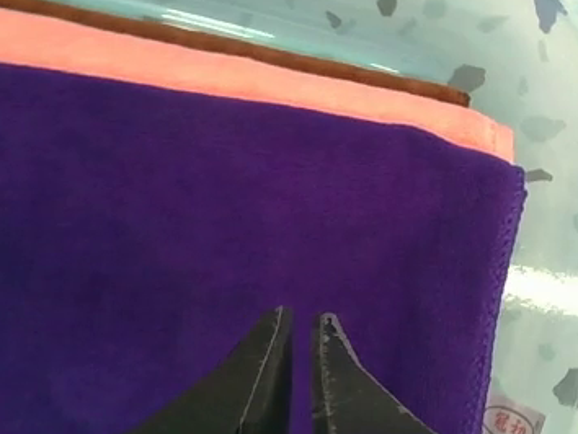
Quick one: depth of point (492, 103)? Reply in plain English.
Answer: Approximately 280 mm.
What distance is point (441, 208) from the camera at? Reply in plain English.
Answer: Roughly 219 mm.
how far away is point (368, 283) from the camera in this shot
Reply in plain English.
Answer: Maybe 221 mm.
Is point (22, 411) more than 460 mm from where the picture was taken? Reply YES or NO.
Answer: NO
